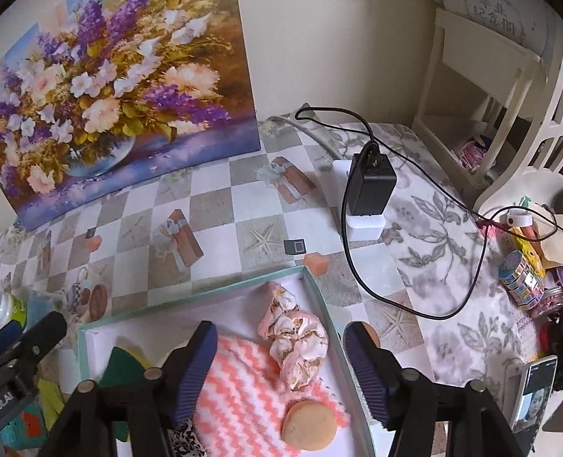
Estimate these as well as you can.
Tell me if the round tan puff seen at <309, 421> is farther away than the teal-rimmed white box seen at <81, 339>. no
Tell me if the pink zigzag cloth seen at <242, 383> is farther away than the pink floral scrunchie seen at <295, 339>. no
Tell me if the spot at pixel <185, 364> is farther away than the spot at pixel <397, 107>. no
Tell me if the spot at pixel <216, 83> is farther away than the spot at pixel <362, 197>. yes
